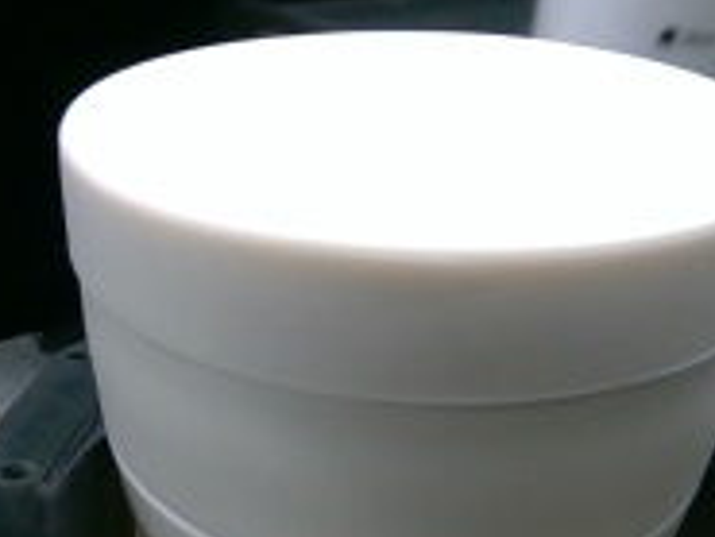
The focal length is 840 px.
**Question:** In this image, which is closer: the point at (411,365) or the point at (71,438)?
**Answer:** point at (411,365)

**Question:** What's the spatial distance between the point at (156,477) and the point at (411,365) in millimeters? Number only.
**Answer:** 23

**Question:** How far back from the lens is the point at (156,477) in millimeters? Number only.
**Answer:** 59

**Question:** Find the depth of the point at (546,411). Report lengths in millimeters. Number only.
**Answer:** 49

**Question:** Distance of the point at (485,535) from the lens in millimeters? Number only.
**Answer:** 53

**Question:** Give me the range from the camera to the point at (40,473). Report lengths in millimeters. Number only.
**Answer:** 66

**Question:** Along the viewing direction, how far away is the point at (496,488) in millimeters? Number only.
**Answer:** 51

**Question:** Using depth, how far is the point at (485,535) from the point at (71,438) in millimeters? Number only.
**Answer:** 38

